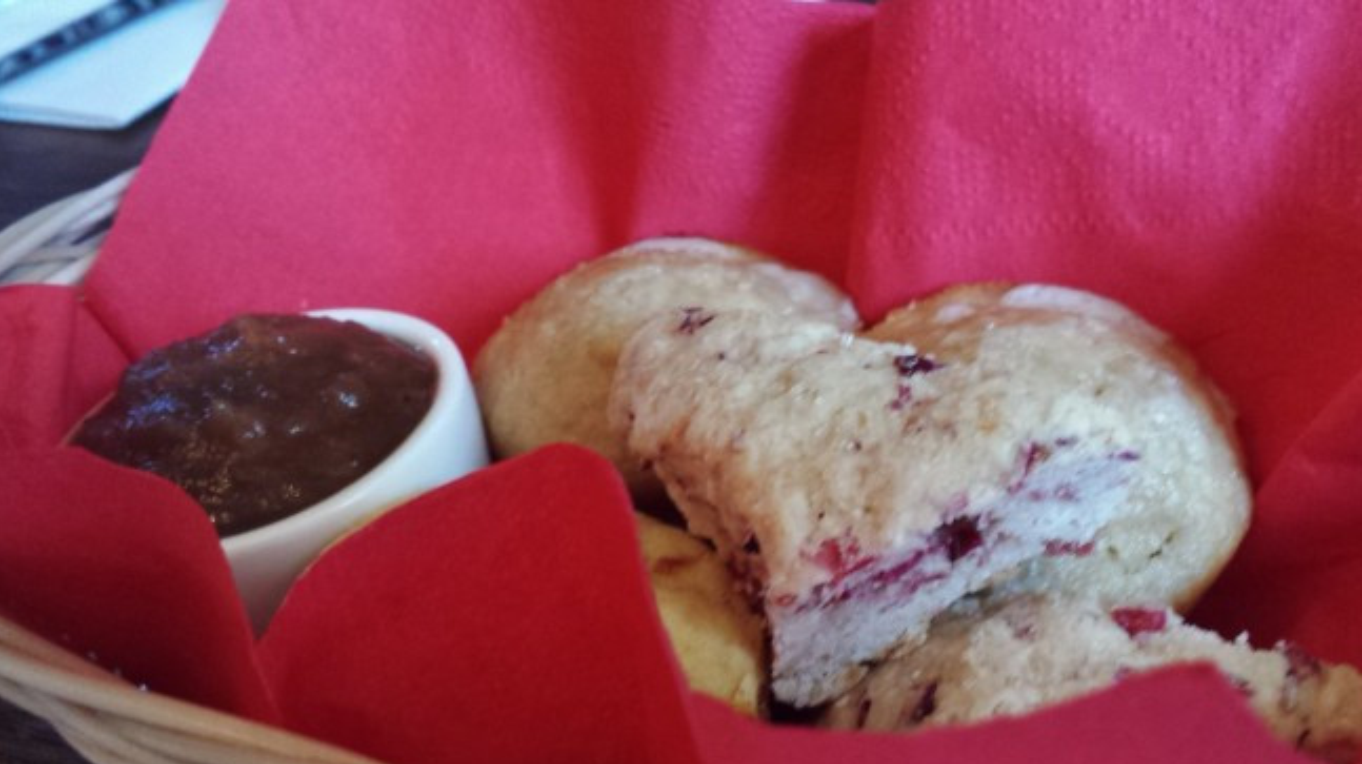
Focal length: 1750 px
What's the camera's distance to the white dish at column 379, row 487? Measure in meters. 0.275 meters
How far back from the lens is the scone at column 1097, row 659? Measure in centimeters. 23.1 centimeters
